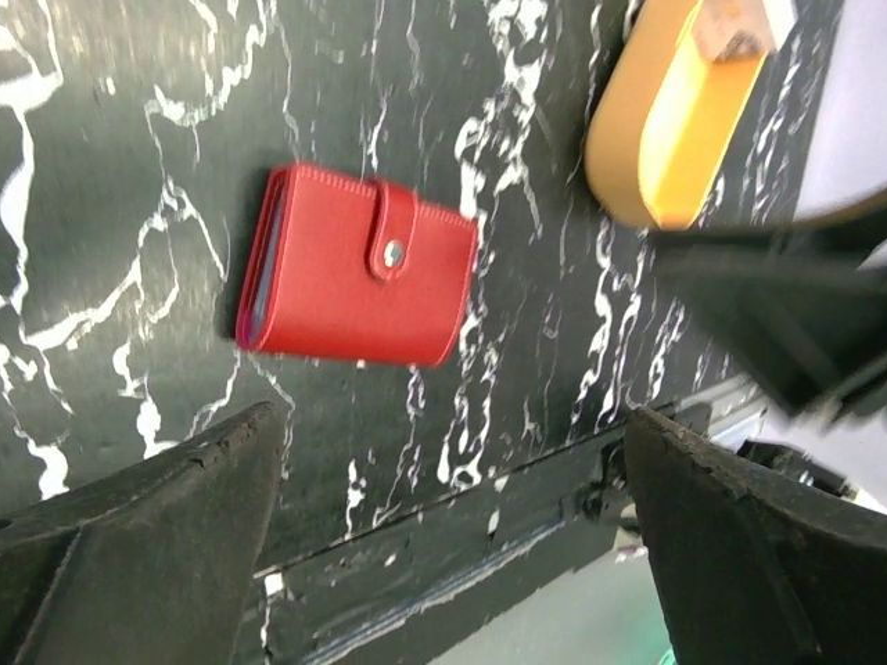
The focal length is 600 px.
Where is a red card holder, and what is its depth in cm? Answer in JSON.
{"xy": [362, 252], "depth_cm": 24.8}
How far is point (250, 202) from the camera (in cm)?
23.1
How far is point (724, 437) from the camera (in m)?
0.696
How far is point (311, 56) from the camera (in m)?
0.232
